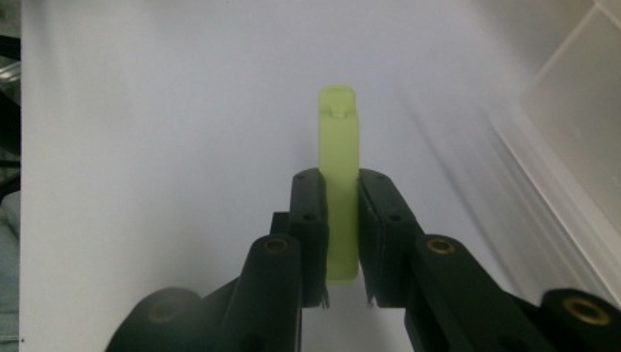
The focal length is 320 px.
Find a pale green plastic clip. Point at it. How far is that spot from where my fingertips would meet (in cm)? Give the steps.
Where the fingertips would meet: at (335, 194), depth ≈ 11.2 cm
Pale green plastic clip: at (339, 140), depth ≈ 8.7 cm
Ahead = object depth − fingertip depth = 8.7 − 11.2 = -2.5 cm
Right of the fingertips ≈ -0.1 cm
Down from the fingertips ≈ -1.6 cm
Total distance = √(ahead² + right² + down²) = √((-2.5)² + (-0.1)² + (-1.6)²) = 3.0 cm
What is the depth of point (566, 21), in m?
0.178
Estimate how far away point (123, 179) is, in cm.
19.1
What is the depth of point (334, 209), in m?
0.090
